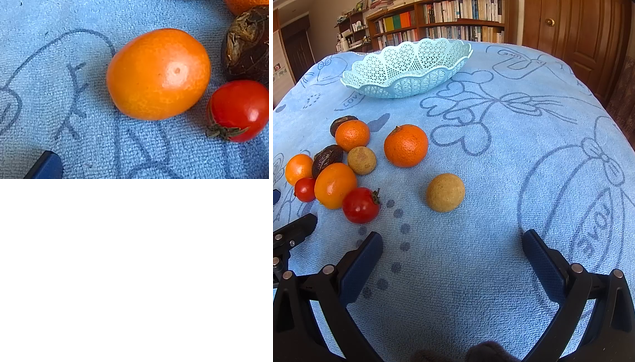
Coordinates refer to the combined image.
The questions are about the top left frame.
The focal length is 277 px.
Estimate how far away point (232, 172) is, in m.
0.11
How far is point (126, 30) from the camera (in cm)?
15.4
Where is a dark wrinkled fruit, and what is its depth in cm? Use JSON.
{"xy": [259, 43], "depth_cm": 11.4}
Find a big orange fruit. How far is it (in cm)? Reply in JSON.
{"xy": [158, 74], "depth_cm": 10.3}
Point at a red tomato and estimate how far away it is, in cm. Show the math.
Location: (239, 110)
Endpoints: (240, 80), (240, 142)
Size in pixels = 142 − 80 = 62 px
Real size ≈ 2.5 cm
Depth = focal length × real size ÷ size in pixels = 277 × 2.5 ÷ 62 = 11.2 cm
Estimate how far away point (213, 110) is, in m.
0.10
